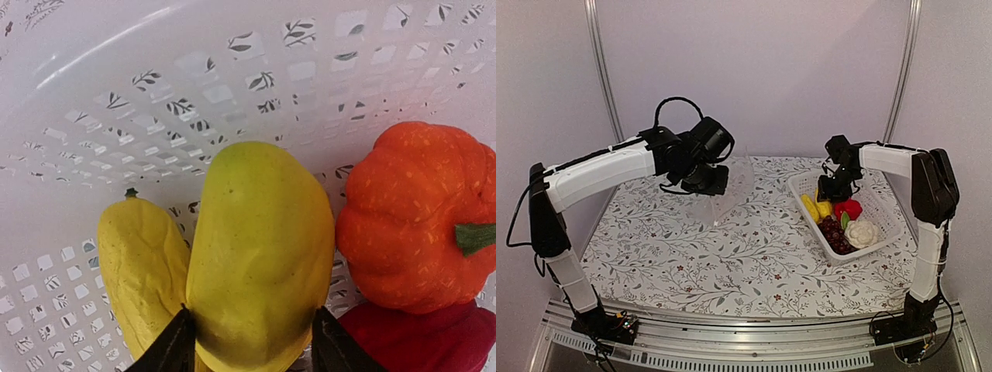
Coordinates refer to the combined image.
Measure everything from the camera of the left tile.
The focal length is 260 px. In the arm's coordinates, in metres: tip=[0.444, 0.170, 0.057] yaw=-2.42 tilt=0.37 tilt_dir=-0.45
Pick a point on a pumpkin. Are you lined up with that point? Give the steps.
Pumpkin: pixel (410, 218)
Going straight down, the gripper lands at: (252, 319)
Offset right in the image ≈ 0.053 m
Offset up in the image ≈ 0.042 m
Image right, in the arm's axes = (cos(yaw), sin(yaw)) = (cos(-2.42), sin(-2.42)) = (-0.751, -0.661)
Image up, in the arm's axes = (-sin(yaw), cos(yaw)) = (0.661, -0.751)
Move = offset right × image right + offset up × image up = 0.053 × (-0.751, -0.661) + 0.042 × (0.661, -0.751) = (-0.012, -0.067) m
Target = tip + move = (0.444, 0.170) + (-0.012, -0.067) = (0.432, 0.103) m
Length of the move = √((-0.012)² + (-0.067)²) = 0.068 m
Lined up (within 0.02 m)? 0.068 ≥ 0.02, so no
